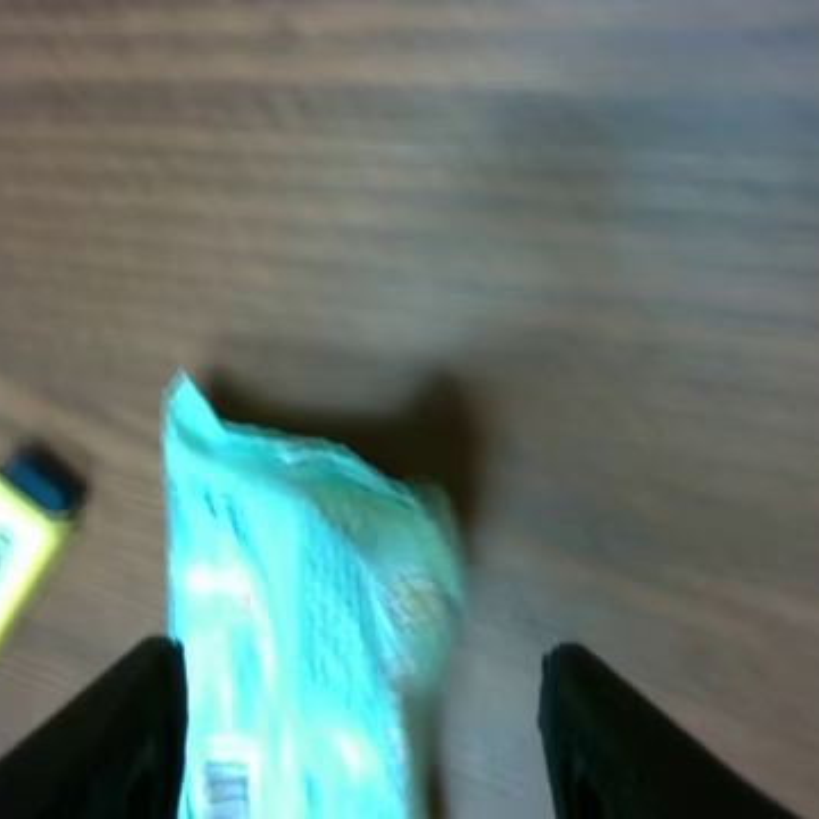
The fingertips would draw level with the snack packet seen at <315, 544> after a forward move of 0.06 meters.
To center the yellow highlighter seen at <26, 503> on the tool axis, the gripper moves 0.09 meters to the left and 0.04 meters down.
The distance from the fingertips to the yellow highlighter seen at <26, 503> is 0.14 meters.
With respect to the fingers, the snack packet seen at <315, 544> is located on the left.
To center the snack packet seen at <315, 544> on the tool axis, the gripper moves 0.01 meters to the left and 0.02 meters down.
